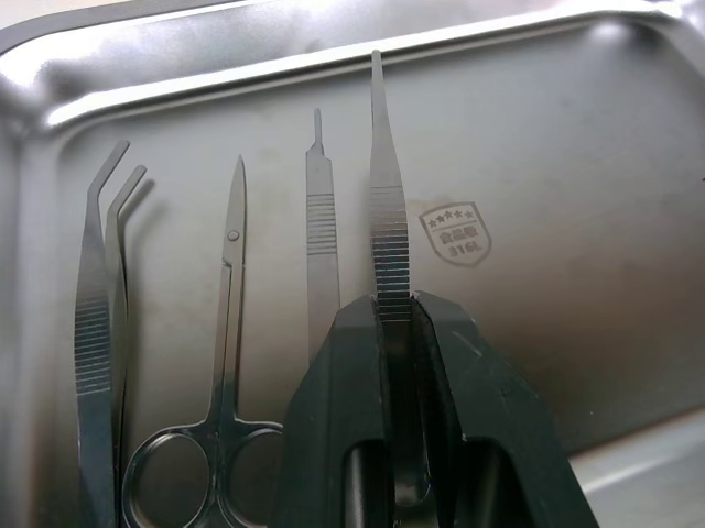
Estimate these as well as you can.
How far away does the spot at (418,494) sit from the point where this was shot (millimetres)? 83
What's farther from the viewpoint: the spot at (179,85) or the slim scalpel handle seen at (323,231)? spot at (179,85)
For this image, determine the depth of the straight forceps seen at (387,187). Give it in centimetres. 12.1
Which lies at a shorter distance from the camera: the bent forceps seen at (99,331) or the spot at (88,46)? bent forceps seen at (99,331)
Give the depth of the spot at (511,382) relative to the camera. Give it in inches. 2.6
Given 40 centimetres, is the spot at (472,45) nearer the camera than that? yes
